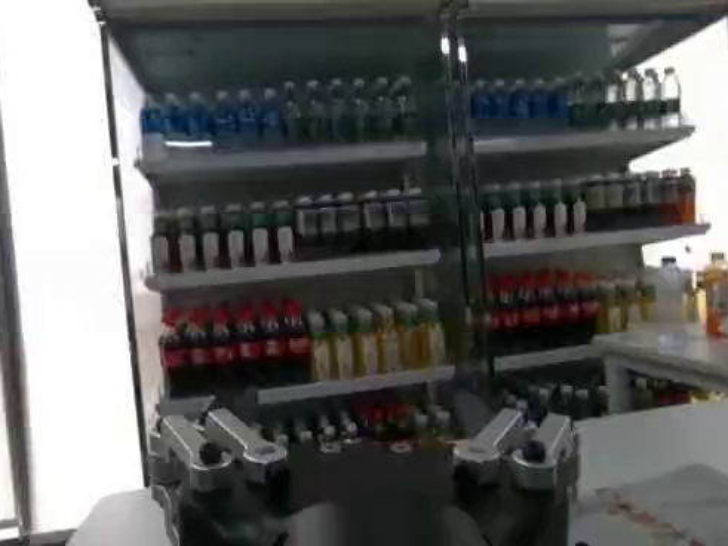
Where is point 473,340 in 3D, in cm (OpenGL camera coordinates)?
(31.6, -19.7, -144.9)

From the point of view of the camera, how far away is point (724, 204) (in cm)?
231.5

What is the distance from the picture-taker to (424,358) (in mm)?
1534

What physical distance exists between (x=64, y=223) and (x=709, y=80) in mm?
2850

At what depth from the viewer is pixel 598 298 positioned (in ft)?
5.485

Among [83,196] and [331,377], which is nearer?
[331,377]

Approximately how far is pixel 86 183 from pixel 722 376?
2128 mm

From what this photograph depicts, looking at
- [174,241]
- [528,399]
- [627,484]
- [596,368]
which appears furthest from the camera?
[596,368]

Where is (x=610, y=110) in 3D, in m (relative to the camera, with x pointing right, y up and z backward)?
(0.856, 0.567, -1.775)

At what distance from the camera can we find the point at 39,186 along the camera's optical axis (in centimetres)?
184.9

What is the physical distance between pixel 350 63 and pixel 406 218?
60.3 centimetres

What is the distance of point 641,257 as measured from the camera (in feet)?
6.853

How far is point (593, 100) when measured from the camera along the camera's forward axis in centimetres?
175.5

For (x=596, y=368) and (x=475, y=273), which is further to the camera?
(x=596, y=368)

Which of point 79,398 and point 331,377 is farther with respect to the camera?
point 79,398

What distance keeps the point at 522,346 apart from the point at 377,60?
3.566 feet

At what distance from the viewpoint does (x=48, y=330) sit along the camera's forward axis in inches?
72.88

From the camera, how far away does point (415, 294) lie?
1874 mm

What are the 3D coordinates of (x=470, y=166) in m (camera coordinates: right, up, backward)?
(0.308, 0.309, -1.459)

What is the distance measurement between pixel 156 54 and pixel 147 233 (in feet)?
1.898

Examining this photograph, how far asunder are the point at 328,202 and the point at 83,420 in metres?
1.346

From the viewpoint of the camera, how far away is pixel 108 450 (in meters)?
1.892

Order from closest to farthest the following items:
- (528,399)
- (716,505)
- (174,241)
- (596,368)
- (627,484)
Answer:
1. (716,505)
2. (627,484)
3. (174,241)
4. (528,399)
5. (596,368)
